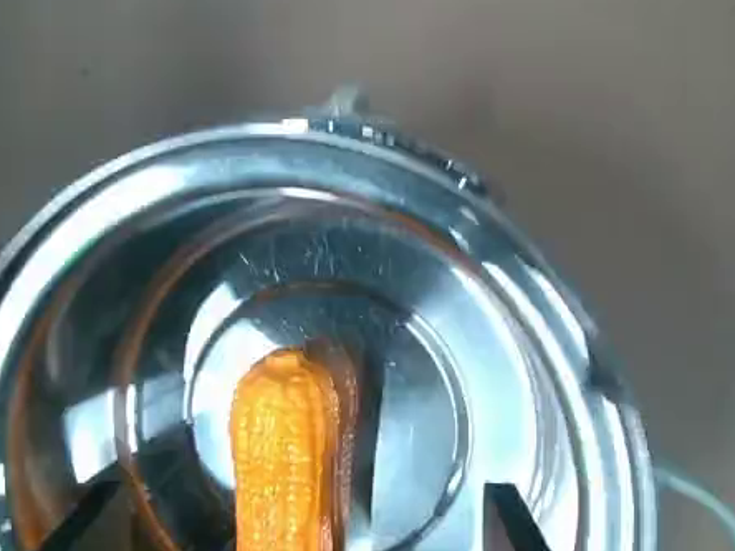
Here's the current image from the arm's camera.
<question>What's the approach-axis offset to the corn from the fingertips? Give it in inches.</question>
<answer>3.7 inches</answer>
<question>Please say if the corn is on the left or right of the tool.</question>
<answer>left</answer>
<question>Please tell me how far I should go up or down in the tool frame to center on the corn. Give it in inches.</question>
<answer>down by 2.0 inches</answer>
